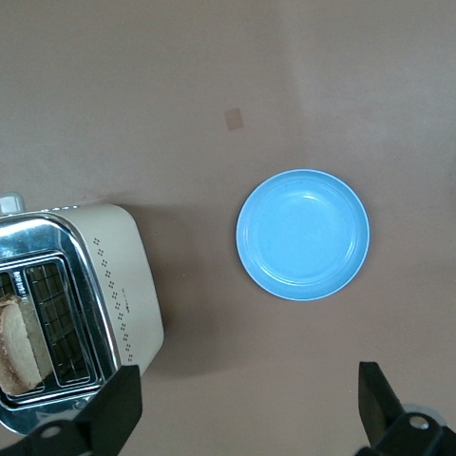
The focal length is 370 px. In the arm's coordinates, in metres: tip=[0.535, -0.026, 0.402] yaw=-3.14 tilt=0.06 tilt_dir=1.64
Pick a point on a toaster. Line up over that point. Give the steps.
Toaster: pixel (73, 260)
Spot straight below the gripper: (268, 234)
Gap right in the image ~ -0.204 m
Gap up in the image ~ 0.003 m
Image right, in the arm's axes = (cos(yaw), sin(yaw)) = (cos(-3.14), sin(-3.14)) = (-1.000, -0.002)
Image up, in the arm's axes = (-sin(yaw), cos(yaw)) = (0.002, -1.000)
Move = gap right * image right + gap up * image up = -0.204 * (-1.000, -0.002) + 0.003 * (0.002, -1.000) = (0.204, -0.003) m
Target = tip + move = (0.535, -0.026) + (0.204, -0.003) = (0.739, -0.029) m
Distance to move = sqrt(0.204**2 + (-0.003)**2) = 0.204 m
Lined up to begin with (within 0.02 m)? 0.204 >= 0.02, so no
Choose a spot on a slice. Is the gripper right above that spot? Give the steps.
Slice: pixel (18, 360)
Spot straight below the gripper: (268, 234)
Gap right in the image ~ -0.252 m
Gap up in the image ~ -0.092 m
Image right, in the arm's axes = (cos(yaw), sin(yaw)) = (cos(-3.14), sin(-3.14)) = (-1.000, -0.002)
Image up, in the arm's axes = (-sin(yaw), cos(yaw)) = (0.002, -1.000)
Move = gap right * image right + gap up * image up = -0.252 * (-1.000, -0.002) + (-0.092) * (0.002, -1.000) = (0.252, 0.093) m
Target = tip + move = (0.535, -0.026) + (0.252, 0.093) = (0.787, 0.067) m
Distance to move = sqrt(0.252**2 + 0.093**2) = 0.269 m
Lined up (within 0.02 m)? 0.269 >= 0.02, so no
